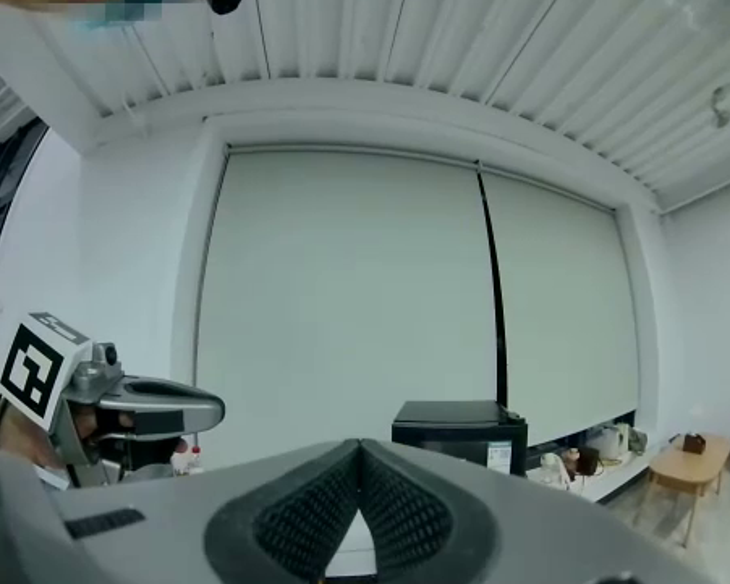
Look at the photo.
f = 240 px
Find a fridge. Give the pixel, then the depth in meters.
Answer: [460, 431], 0.6 metres
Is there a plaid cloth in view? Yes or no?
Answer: no
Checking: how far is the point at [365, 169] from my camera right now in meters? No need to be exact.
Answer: 1.6 metres
